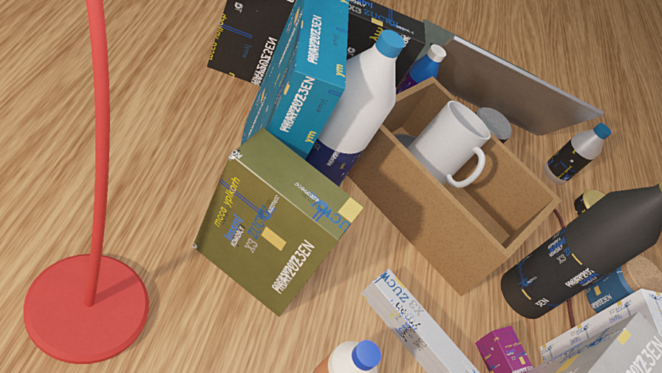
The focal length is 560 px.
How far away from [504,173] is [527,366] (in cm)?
32.2

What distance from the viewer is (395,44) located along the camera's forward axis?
2.104ft

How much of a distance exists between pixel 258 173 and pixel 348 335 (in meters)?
0.28

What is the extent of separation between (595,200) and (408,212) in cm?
46.2

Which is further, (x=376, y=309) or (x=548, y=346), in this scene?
(x=548, y=346)

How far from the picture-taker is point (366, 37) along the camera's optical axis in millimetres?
887

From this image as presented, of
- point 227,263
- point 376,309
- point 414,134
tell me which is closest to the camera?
point 227,263

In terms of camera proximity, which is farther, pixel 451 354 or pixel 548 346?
pixel 548 346

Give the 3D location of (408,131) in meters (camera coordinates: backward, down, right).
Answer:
(-1.054, -0.103, 0.146)

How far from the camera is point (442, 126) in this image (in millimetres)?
873

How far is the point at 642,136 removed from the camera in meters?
1.42

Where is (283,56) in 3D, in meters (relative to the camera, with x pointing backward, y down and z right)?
(-0.694, -0.159, -0.059)

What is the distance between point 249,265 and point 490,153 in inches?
18.83

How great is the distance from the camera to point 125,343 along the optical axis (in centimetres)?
62.4

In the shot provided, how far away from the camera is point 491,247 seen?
0.80 metres

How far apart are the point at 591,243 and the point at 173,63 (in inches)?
27.31

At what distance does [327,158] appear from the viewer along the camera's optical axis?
74.2 centimetres

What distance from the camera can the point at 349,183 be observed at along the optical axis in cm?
92.6

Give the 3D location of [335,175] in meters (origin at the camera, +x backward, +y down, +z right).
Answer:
(-0.771, -0.016, 0.007)

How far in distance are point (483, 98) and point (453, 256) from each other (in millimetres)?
440

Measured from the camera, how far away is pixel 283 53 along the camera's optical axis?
0.70m

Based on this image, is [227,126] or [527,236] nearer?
[527,236]

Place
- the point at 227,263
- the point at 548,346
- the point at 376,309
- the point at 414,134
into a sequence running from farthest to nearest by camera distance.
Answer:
the point at 414,134, the point at 548,346, the point at 376,309, the point at 227,263
